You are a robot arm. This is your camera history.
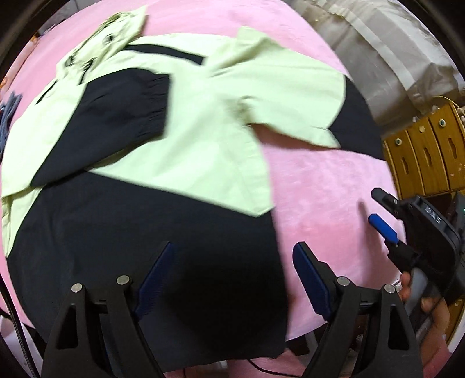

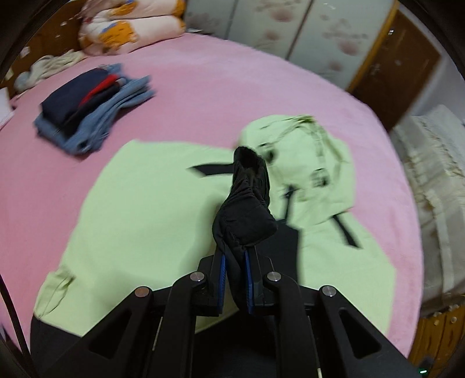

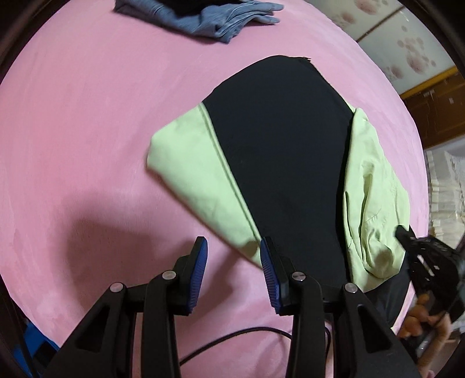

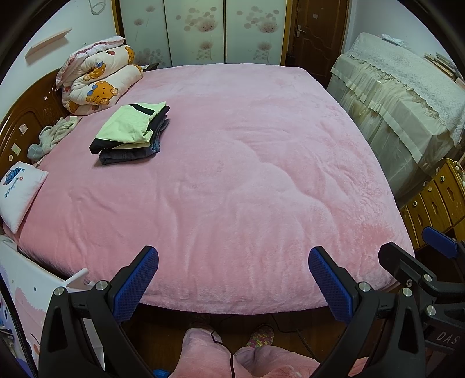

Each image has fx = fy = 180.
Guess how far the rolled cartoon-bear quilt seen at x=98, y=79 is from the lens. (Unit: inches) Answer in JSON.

{"result_in": 31.5}

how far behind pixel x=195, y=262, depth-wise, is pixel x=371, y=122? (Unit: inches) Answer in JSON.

{"result_in": 22.9}

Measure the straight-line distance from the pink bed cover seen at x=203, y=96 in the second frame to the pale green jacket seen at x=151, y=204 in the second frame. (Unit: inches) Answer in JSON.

{"result_in": 12.9}

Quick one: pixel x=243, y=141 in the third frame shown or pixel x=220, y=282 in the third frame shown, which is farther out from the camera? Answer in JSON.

{"result": "pixel x=243, y=141 in the third frame shown"}

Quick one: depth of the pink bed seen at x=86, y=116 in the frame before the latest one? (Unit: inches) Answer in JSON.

{"result_in": 4.2}

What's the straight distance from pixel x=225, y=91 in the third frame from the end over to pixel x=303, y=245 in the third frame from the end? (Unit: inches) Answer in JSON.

{"result_in": 17.0}

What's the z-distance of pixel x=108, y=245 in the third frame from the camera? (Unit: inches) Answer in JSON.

{"result_in": 4.1}

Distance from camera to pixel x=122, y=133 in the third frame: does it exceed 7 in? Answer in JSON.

{"result": false}

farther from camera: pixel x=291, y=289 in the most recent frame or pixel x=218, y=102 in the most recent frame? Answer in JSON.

{"result": "pixel x=218, y=102 in the most recent frame"}

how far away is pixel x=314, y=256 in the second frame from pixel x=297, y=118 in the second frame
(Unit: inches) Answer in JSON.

{"result_in": 12.8}

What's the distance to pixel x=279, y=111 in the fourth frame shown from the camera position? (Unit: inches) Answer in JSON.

{"result_in": 29.7}

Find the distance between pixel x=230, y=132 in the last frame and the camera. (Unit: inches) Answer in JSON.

{"result_in": 25.9}

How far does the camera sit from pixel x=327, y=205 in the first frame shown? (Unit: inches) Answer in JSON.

{"result_in": 8.6}

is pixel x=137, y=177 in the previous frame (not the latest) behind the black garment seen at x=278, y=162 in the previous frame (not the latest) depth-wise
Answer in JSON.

{"result": false}

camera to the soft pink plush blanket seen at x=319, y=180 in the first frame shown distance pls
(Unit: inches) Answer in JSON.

{"result_in": 8.7}

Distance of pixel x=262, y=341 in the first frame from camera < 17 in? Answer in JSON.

{"result": true}

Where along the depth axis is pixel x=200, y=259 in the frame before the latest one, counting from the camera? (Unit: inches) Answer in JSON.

{"result_in": 3.8}

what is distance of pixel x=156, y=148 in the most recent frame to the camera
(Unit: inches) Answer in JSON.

{"result_in": 23.6}

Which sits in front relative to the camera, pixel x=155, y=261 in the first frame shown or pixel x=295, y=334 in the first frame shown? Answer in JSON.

{"result": "pixel x=155, y=261 in the first frame shown"}

